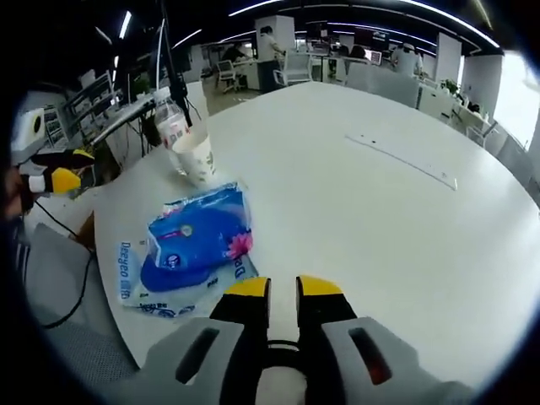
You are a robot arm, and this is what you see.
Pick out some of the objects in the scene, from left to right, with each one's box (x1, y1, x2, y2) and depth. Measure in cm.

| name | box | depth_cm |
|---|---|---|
| blue wet wipes package | [117, 241, 258, 318] | 16.2 |
| blue wet wipes package | [141, 183, 252, 290] | 19.3 |
| clear plastic bottle | [154, 87, 189, 174] | 24.4 |
| white paper cup | [171, 127, 219, 188] | 23.8 |
| gray office chair | [217, 60, 238, 93] | 350.1 |
| gray office chair | [273, 51, 312, 86] | 224.3 |

